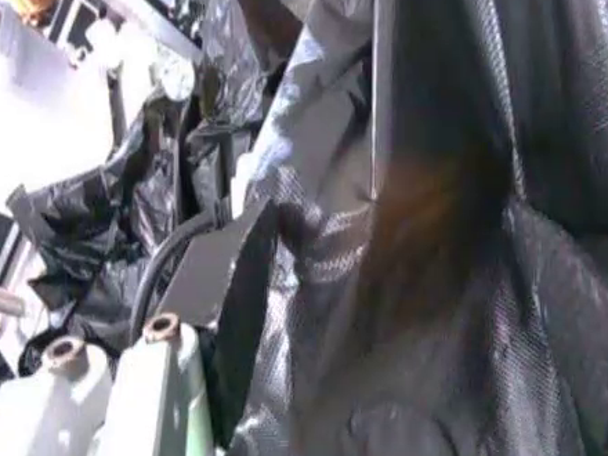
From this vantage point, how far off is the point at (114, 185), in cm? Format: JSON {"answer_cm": 90.4}
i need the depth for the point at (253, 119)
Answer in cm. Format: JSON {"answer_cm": 79.8}
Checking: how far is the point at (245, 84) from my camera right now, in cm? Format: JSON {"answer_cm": 83.5}
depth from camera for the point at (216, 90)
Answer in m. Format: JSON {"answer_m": 0.867}
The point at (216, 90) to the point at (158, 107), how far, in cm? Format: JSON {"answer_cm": 10.9}
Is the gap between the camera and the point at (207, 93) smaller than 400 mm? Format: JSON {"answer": false}
